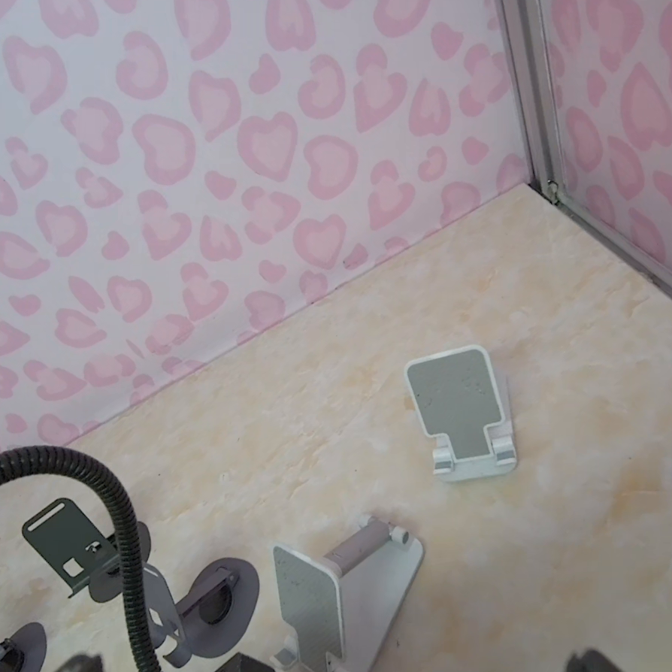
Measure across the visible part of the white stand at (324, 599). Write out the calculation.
True size ≈ 9.7 cm
Edges: (275, 576), (389, 629)
Size in pixels = √((389 - 275)² + (629 - 576)²) = 126 px
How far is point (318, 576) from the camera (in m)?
0.328
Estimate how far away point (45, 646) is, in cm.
52.9
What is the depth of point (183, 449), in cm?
62.9
